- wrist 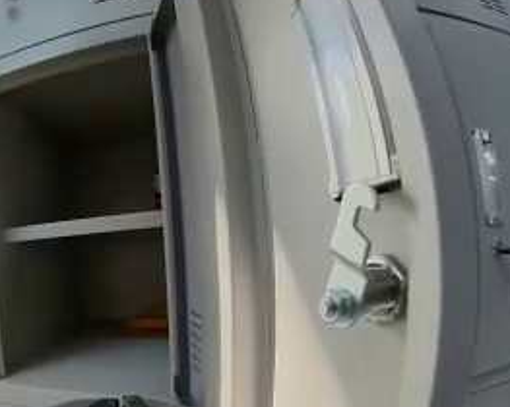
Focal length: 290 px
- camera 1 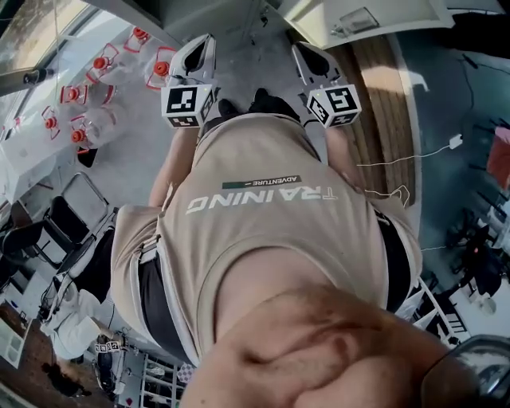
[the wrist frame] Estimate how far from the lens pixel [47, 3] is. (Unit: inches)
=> About 12.2 inches.
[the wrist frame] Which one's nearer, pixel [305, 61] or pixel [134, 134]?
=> Pixel [305, 61].
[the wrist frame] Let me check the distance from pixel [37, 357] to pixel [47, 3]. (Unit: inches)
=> About 21.4 inches.
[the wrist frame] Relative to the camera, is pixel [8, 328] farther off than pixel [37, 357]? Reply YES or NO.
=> NO.
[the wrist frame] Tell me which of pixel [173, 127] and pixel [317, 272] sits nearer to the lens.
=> Pixel [317, 272].
